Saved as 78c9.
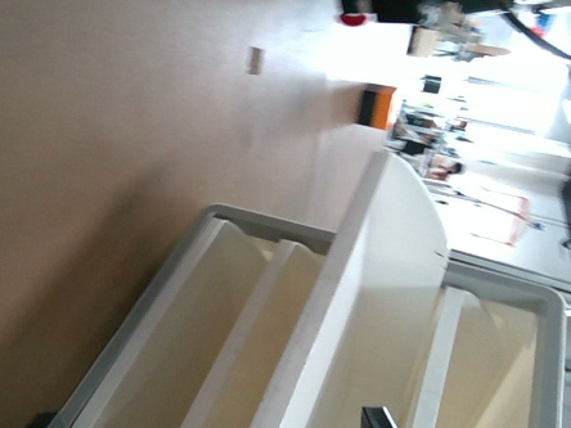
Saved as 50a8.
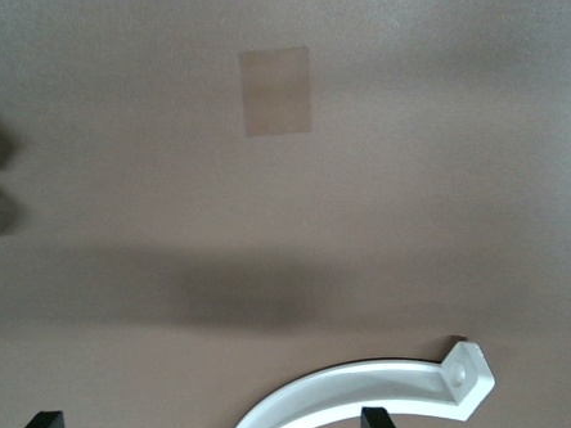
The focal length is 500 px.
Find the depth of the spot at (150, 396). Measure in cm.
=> 22.7
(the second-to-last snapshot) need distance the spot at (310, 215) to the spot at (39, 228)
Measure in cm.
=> 63.8
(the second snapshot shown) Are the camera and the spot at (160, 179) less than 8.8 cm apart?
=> No
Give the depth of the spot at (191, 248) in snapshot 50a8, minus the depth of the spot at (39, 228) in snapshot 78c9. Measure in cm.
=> -5.1
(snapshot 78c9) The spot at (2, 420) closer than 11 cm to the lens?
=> No
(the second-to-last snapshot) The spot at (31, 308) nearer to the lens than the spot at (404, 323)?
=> Yes
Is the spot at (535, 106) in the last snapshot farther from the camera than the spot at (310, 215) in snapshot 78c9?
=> No
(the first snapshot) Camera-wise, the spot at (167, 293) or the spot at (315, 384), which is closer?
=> spot at (315, 384)
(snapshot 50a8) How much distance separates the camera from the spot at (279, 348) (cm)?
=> 22.1
